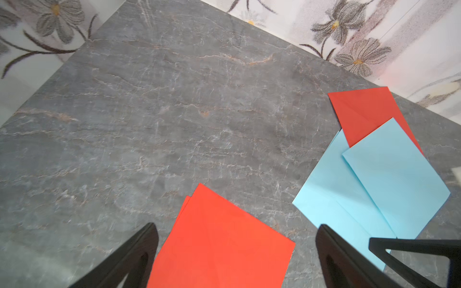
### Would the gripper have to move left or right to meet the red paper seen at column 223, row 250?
left

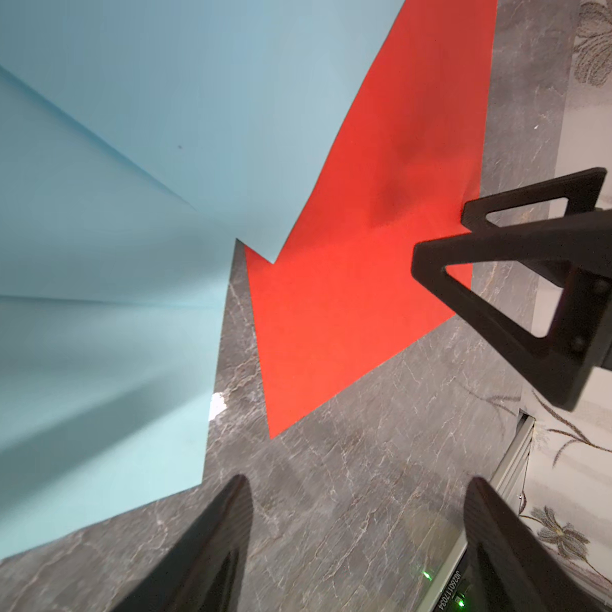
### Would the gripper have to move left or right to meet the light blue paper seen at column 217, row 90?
left

